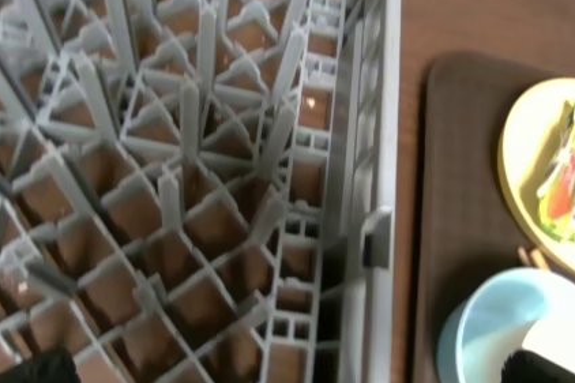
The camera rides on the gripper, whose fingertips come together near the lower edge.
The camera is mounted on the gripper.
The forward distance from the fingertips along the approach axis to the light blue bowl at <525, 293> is 17.4 cm.
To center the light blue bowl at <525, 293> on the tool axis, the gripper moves 16.2 cm to the right and 10.5 cm down.
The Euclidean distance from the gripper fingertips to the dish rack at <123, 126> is 25.2 cm.
